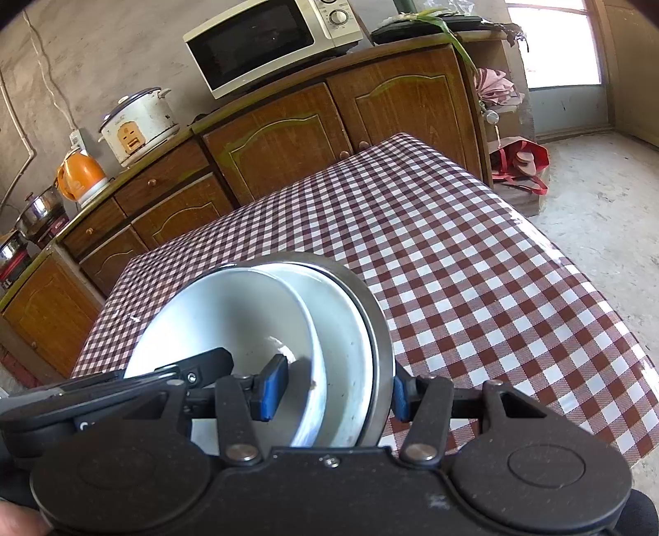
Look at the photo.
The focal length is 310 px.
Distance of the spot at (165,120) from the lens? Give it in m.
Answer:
~0.858 m.
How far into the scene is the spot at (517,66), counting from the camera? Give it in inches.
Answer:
~37.8 in.
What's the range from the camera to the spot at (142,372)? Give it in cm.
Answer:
~14.4 cm.
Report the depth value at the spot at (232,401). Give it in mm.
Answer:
~79 mm.
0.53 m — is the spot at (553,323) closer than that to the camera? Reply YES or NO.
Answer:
YES.
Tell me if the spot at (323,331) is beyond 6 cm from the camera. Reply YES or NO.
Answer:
YES.
